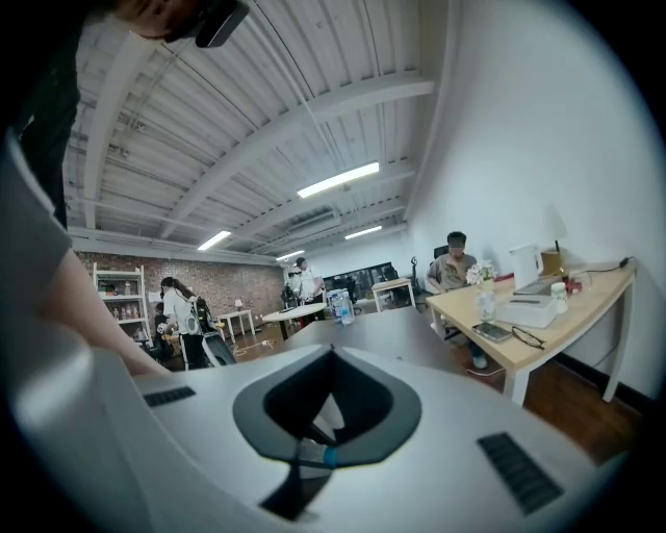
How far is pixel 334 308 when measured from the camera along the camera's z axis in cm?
110.4

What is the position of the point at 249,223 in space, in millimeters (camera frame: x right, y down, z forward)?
(-2164, -1071, 3713)

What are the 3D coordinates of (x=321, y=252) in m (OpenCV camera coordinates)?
(-0.403, -0.420, 5.401)

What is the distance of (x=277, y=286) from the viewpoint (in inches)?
234.46

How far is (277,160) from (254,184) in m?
0.694

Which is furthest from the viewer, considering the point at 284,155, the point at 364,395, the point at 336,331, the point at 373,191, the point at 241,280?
the point at 241,280

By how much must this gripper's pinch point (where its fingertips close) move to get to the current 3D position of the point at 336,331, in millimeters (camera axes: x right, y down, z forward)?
(32, 356, 801)

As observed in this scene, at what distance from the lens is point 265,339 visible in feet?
11.645

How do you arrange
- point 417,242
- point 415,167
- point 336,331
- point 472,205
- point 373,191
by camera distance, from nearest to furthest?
point 336,331
point 472,205
point 415,167
point 373,191
point 417,242

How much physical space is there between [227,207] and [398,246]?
4812mm

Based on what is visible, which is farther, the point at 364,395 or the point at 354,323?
the point at 354,323

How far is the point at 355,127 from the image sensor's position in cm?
181.3

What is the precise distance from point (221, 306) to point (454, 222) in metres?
5.957

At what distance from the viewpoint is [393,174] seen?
107.49 inches

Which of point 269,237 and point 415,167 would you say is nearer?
point 415,167

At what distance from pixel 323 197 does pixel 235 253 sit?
3.336 meters

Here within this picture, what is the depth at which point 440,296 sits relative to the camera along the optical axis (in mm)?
1090

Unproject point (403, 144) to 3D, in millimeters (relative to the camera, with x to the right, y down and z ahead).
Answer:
(1251, -2134, 2231)

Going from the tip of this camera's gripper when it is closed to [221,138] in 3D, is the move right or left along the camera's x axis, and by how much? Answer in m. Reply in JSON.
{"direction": "left", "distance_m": 1.421}

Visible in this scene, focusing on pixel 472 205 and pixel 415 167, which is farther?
pixel 415 167

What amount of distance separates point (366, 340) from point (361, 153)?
287.1 centimetres

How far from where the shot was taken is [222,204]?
2.708 metres

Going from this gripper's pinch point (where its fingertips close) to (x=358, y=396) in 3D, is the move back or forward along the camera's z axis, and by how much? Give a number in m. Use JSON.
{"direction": "back", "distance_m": 0.028}

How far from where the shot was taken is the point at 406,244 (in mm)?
4750

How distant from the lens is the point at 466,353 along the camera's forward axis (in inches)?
47.31

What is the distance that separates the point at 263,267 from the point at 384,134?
5.709m

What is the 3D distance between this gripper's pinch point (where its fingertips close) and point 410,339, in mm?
591
